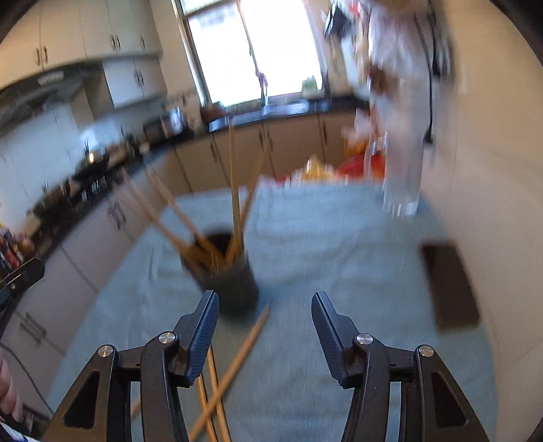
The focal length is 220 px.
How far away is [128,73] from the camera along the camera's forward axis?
1.19 meters

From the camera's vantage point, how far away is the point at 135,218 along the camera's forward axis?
113.3 centimetres

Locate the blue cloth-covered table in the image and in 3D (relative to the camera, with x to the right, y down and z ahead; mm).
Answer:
(322, 248), at (84, 45, 356)

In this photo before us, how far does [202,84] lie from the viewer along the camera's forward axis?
1.72 m

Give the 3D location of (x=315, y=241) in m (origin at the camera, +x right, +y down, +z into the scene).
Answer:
(0.076, 0.035, 0.375)

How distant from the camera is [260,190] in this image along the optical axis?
22.59 inches

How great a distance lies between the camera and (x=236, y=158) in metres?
1.50

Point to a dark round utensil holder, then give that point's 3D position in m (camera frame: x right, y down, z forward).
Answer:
(229,277), at (-0.047, 0.062, 0.233)

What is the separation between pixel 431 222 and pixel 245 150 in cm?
130.4

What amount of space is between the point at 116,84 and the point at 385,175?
1.82m

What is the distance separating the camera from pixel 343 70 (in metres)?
1.37

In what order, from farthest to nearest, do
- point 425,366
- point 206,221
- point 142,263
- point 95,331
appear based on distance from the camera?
point 206,221, point 142,263, point 95,331, point 425,366

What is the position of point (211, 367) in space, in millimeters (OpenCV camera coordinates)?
(-72, 177, 216)

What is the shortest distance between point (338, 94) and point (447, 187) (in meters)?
1.43

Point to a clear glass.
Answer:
(399, 195)

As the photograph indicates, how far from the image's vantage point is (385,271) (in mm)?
287

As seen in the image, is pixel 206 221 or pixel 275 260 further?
pixel 206 221

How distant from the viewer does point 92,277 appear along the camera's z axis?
78.7cm

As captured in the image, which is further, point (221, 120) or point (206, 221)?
point (221, 120)

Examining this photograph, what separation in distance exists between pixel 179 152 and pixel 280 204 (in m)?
1.35
